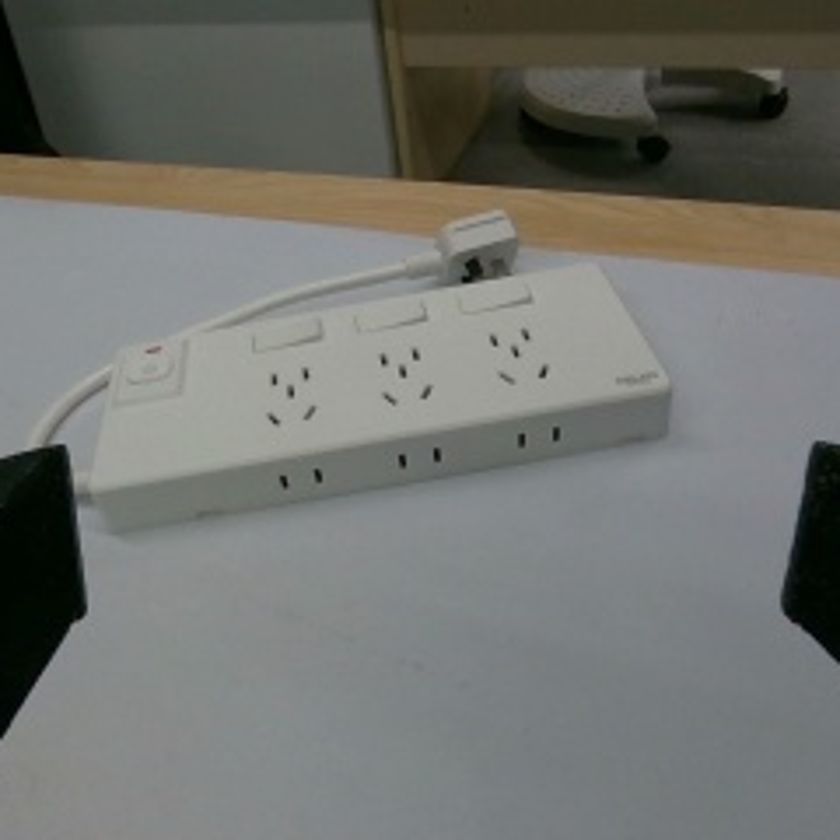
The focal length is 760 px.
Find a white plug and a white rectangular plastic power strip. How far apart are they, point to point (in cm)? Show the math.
White plug: pixel (477, 239), depth ≈ 34.2 cm
White rectangular plastic power strip: pixel (390, 411), depth ≈ 27.9 cm
Difference in the image plane ≈ 8.8 cm
Depth difference = 34.2 − 27.9 = 6.3 cm
Distance = √(difference in the image plane² + depth difference²) = √(8.8² + 6.3²) = 10.8 cm
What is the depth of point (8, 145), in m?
1.49
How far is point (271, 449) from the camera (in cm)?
27.4
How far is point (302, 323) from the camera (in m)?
0.32
